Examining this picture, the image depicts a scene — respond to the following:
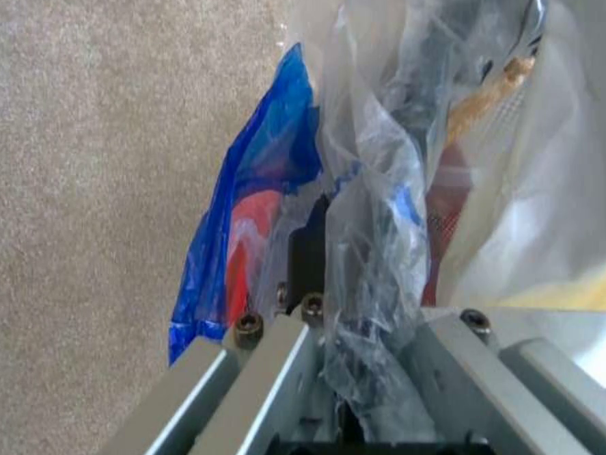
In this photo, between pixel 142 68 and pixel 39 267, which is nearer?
pixel 39 267

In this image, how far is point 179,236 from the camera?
1.308 ft

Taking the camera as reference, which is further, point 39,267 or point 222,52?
point 222,52

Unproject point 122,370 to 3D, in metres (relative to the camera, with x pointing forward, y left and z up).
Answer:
(0.356, 0.192, -0.114)

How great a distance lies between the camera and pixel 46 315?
33.2 cm

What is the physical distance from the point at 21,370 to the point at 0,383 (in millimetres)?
16

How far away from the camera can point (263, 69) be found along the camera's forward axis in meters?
0.48

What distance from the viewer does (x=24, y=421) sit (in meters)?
0.31

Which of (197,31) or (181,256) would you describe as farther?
(197,31)

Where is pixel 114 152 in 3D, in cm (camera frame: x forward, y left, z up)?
(38.0, 21.6, 6.4)

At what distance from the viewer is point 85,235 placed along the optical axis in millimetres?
357

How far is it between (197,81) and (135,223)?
0.16m

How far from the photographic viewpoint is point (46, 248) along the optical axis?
0.34 meters

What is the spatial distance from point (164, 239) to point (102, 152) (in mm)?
99

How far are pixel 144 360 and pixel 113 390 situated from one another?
3.5 centimetres

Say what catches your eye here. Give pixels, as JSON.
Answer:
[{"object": "liner", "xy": [374, 183]}]

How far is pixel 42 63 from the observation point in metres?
0.35

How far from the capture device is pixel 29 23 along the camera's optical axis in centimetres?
35.3
